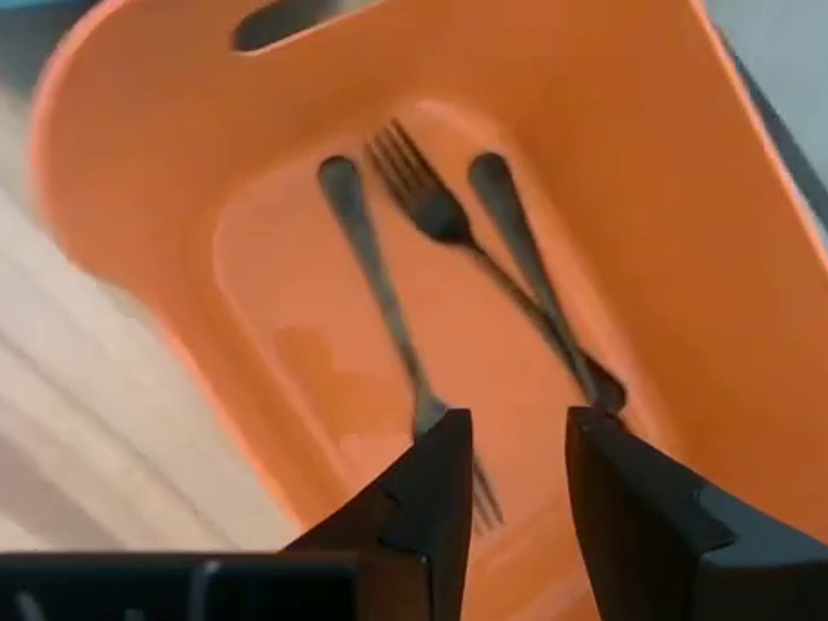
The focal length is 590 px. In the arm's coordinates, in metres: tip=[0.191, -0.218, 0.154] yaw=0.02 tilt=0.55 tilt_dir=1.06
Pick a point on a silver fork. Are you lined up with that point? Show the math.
Silver fork: at (338, 177)
Going straight down, the gripper lands at: (384, 405)
Offset right in the image ≈ -0.024 m
Offset up in the image ≈ 0.100 m
Image right, in the arm's axes = (cos(yaw), sin(yaw)) = (cos(0.02), sin(0.02)) = (1.000, 0.020)
Image up, in the arm's axes = (-sin(yaw), cos(yaw)) = (-0.020, 1.000)
Move = offset right · image right + offset up · image up = -0.024 · (1.000, 0.020) + 0.100 · (-0.020, 1.000) = (-0.026, 0.100) m
New position = tip + move = (0.191, -0.218) + (-0.026, 0.100) = (0.165, -0.118) m
Distance to move = √((-0.026)² + 0.100²) = 0.103 m
Lined up (within 0.02 m)? 0.103 ≥ 0.02, so no
